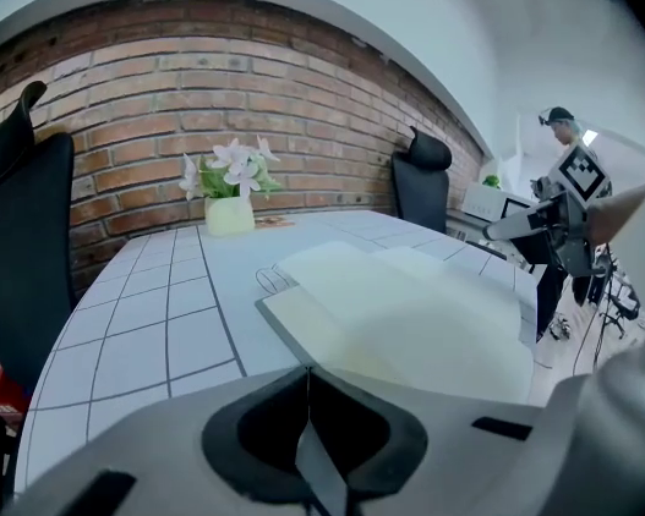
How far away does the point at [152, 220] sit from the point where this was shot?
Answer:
37.2 centimetres
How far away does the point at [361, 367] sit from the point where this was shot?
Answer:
12.2 centimetres
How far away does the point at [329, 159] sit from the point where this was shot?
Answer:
63.9 centimetres
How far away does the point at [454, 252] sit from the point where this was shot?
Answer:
37.2 centimetres
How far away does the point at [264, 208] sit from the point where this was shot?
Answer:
56.5 centimetres
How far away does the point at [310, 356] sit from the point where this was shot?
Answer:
12.0 centimetres
